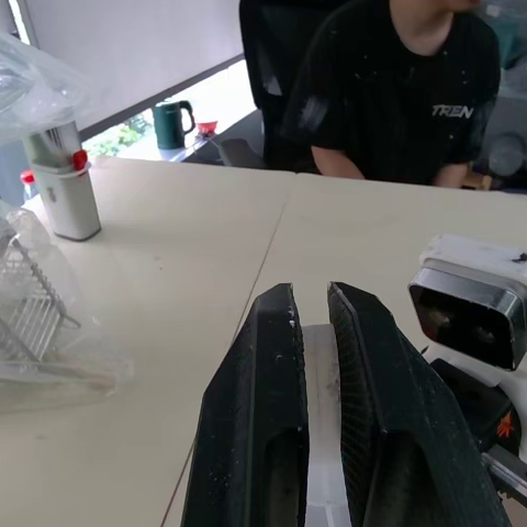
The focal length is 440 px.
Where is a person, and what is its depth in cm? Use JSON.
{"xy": [400, 89], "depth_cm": 86.2}
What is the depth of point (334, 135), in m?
0.899
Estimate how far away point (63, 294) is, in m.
0.389
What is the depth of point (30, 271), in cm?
34.2
